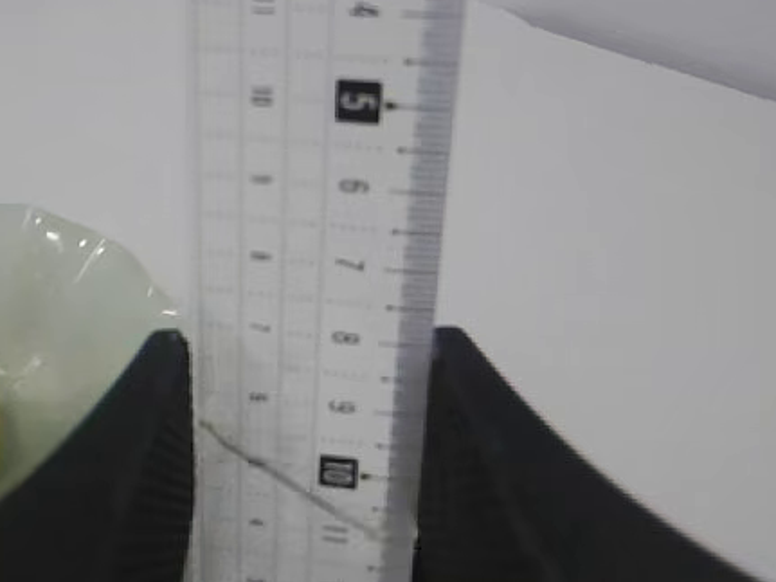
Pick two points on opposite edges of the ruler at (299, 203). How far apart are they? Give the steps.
Real size ≈ 2.9 cm
Endpoints: (197, 203), (443, 203)
Apparent size = 443 - 197 = 246 px
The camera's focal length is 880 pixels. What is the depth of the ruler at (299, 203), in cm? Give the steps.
Depth = focal length · real size / apparent size = 880 · 2.9 / 246 = 10.4 cm
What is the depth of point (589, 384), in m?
0.42
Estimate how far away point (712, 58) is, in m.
0.80
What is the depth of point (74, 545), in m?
0.07
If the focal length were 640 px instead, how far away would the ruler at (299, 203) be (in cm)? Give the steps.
Depth = focal length · real size / apparent size = 640 · 2.9 / 246 = 7.5 cm
